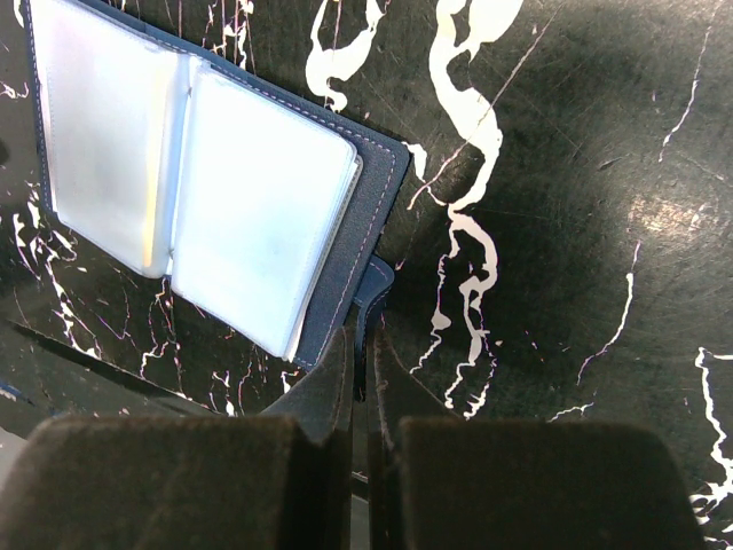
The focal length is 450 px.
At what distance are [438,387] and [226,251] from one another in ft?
0.322

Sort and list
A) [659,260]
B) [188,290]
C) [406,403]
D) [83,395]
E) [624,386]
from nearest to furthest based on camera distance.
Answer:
[406,403] < [659,260] < [624,386] < [188,290] < [83,395]

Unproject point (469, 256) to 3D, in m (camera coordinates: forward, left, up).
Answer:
(0.148, -0.034, 0.008)

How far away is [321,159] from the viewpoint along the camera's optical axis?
140 mm

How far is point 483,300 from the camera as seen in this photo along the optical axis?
0.153 metres

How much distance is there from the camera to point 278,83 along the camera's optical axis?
14.7cm

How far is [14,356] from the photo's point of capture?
31.5 centimetres

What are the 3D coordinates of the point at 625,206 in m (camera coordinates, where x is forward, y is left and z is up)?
(0.124, -0.072, 0.020)

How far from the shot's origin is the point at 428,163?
0.459 feet

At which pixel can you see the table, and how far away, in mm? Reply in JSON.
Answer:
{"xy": [573, 229], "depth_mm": 132}

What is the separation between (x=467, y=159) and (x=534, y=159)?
0.019 m

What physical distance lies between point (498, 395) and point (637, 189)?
86 mm

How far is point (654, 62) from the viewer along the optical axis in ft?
0.354

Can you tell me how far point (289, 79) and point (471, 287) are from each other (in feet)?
0.299

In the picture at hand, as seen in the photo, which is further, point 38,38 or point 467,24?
point 38,38

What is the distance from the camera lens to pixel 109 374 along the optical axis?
0.915 feet

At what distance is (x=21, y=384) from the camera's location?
0.329 m

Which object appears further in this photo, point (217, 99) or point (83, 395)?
point (83, 395)
